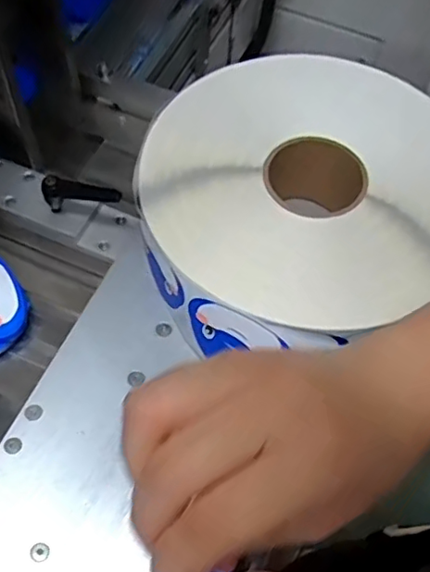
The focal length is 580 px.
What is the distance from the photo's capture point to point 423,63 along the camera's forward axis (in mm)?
1083

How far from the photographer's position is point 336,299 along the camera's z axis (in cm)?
42.5

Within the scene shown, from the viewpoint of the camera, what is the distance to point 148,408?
0.596 ft

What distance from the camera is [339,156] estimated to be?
506mm

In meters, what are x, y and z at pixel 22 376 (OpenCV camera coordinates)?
(-0.174, 0.084, 0.510)

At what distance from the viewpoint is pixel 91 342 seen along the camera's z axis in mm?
481

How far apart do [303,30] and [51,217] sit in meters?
0.736

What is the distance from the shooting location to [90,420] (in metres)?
0.435

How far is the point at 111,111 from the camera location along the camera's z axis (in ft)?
2.224

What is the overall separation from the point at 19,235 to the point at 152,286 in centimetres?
15.1

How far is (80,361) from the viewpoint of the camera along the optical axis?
469mm

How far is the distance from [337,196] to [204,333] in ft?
0.611

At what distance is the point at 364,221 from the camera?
1.524 feet

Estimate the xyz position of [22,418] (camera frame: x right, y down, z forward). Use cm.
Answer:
(-15.0, 10.5, 43.3)

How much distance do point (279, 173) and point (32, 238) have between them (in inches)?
9.17

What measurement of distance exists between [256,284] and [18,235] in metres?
0.261

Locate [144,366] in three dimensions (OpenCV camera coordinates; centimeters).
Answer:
(-5.8, 6.9, 46.3)

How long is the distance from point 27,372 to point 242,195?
0.242 metres
